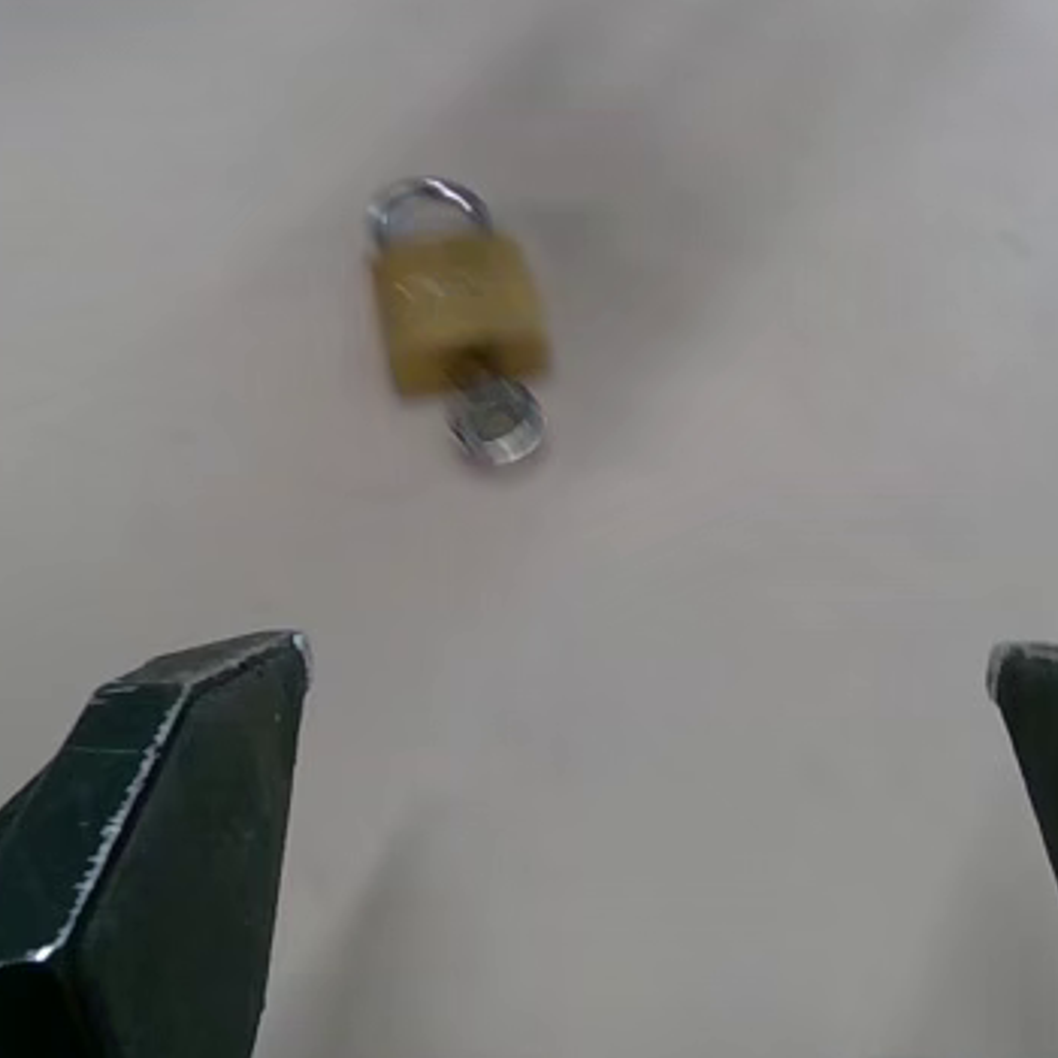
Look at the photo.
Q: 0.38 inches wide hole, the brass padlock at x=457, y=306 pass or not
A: no
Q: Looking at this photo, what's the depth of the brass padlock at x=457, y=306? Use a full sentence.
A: Measured from the camera, the brass padlock at x=457, y=306 is 0.175 metres away.
